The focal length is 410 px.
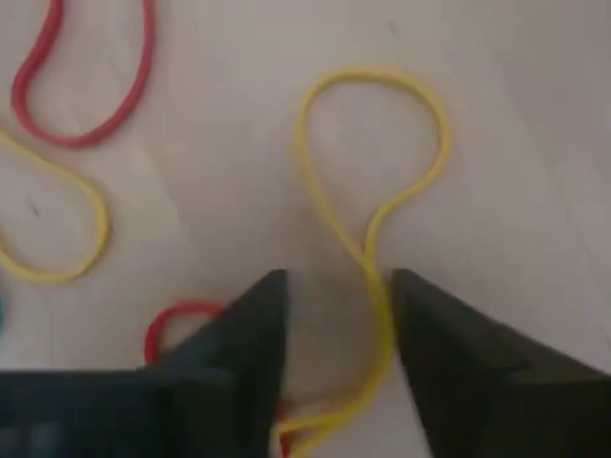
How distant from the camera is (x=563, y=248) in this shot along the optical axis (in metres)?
0.09

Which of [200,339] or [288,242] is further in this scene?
[288,242]

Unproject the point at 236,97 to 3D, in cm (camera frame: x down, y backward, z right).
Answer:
(-2.6, -8.2, -1.4)

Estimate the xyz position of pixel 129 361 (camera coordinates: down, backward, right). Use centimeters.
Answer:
(2.7, -8.3, -3.6)

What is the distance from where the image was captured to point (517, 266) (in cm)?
8.9

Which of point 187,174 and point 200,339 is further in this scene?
point 187,174

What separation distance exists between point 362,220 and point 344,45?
0.04 m

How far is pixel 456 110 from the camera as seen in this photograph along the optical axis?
0.278 feet

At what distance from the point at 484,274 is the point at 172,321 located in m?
0.07

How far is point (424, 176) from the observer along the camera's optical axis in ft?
0.28

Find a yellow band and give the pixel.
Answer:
(373,191)

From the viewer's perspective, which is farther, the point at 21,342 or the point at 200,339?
the point at 21,342

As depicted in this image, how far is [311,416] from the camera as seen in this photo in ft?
0.28

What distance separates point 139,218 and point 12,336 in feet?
0.12

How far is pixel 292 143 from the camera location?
0.271 ft

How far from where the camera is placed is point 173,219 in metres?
0.08

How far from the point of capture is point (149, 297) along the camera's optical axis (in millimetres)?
82

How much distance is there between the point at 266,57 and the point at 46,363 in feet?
0.25
